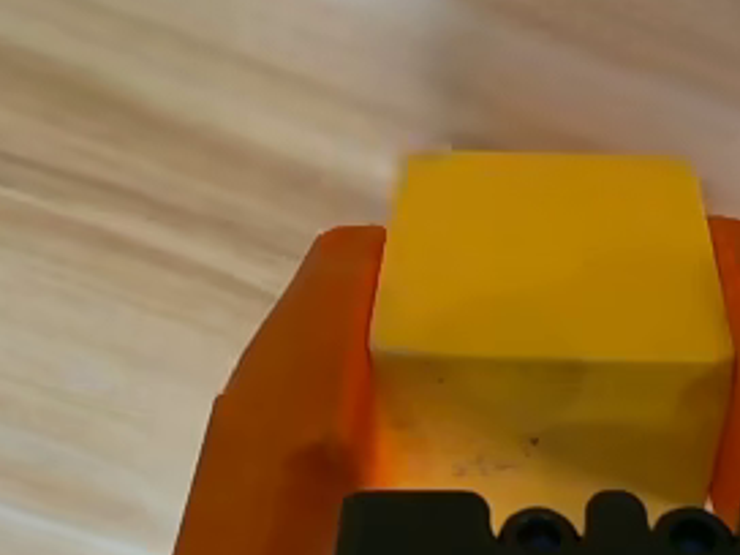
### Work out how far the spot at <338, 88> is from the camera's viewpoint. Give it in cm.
16.9 centimetres

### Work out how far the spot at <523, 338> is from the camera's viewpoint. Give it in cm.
12.0 centimetres

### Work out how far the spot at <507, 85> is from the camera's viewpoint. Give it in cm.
16.2 centimetres

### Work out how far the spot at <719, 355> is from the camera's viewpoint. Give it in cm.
11.5 centimetres

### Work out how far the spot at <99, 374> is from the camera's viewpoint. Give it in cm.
22.5 centimetres

